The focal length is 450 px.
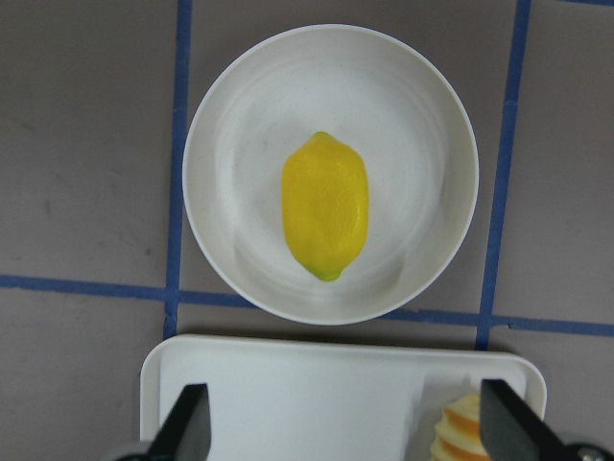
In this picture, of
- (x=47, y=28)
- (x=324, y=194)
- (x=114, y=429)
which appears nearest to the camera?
(x=324, y=194)

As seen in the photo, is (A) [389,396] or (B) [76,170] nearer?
(B) [76,170]

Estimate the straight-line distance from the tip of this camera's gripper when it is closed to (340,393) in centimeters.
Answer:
19.5

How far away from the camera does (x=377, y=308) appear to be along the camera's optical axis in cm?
31.4

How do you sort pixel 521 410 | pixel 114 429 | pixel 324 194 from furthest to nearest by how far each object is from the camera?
1. pixel 114 429
2. pixel 324 194
3. pixel 521 410

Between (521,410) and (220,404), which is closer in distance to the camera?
(521,410)

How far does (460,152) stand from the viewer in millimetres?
303

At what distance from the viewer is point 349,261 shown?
0.282 meters

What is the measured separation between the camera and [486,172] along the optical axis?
324 mm

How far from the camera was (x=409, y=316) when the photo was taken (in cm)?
33.8

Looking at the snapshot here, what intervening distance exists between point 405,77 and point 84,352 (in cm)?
30.9

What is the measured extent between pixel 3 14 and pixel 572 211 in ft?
1.403

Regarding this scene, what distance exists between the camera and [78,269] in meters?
0.330

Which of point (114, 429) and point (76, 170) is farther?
point (114, 429)

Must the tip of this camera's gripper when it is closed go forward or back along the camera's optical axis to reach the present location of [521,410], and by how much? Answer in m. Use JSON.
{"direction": "back", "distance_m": 0.038}

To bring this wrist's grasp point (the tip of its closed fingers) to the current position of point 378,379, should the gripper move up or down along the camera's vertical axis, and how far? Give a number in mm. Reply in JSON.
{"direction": "down", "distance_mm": 57}

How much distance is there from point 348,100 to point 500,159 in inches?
4.64

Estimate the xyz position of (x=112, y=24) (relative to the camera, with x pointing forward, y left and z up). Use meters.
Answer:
(0.307, 0.135, 0.142)

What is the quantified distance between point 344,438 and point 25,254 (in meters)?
0.278

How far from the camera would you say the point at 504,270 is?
1.096 feet

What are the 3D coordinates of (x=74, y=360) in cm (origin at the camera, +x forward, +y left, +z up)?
(34.0, 17.9, -9.9)

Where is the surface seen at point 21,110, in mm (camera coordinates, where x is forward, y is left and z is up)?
(314, 203, 85)

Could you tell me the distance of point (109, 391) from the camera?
34.4 cm

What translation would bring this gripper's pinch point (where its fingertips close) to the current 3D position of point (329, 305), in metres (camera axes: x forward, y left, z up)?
(0.161, -0.003, 0.003)

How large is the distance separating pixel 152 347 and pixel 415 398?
8.10 inches

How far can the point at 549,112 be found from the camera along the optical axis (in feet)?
1.044

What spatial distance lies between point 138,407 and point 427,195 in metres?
0.273
